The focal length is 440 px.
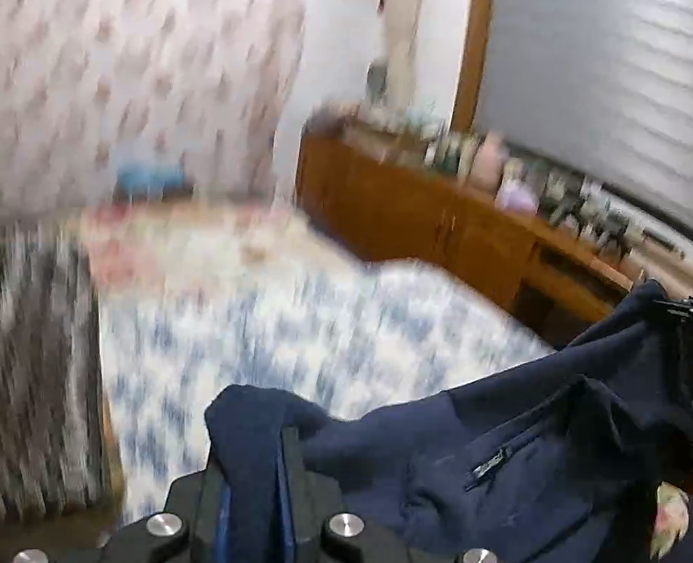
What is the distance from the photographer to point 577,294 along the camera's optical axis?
4.260 ft

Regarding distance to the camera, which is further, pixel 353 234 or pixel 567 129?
pixel 353 234

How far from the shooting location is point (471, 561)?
0.064m

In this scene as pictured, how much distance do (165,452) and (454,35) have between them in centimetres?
228.6

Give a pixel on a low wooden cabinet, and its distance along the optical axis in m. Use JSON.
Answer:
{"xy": [437, 212], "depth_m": 1.735}

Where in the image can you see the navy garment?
[508, 445]

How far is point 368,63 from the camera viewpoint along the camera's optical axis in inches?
96.22

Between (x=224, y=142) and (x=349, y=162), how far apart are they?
2.112 feet

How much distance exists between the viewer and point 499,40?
1.822m

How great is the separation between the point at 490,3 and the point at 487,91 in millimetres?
484

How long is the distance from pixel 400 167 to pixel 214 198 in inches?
38.95

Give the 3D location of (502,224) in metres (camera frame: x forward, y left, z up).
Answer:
(1.503, -0.570, 0.210)

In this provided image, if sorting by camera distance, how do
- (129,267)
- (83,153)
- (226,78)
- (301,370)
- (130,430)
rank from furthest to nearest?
(226,78), (83,153), (129,267), (301,370), (130,430)

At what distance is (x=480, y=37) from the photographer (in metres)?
1.870

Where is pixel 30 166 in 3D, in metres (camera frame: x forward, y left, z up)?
(1.566, 1.398, 0.577)

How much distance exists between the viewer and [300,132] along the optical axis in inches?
94.44

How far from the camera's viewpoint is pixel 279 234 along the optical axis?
1.478 m

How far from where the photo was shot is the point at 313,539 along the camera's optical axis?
2.72 inches

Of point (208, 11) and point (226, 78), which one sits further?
point (226, 78)
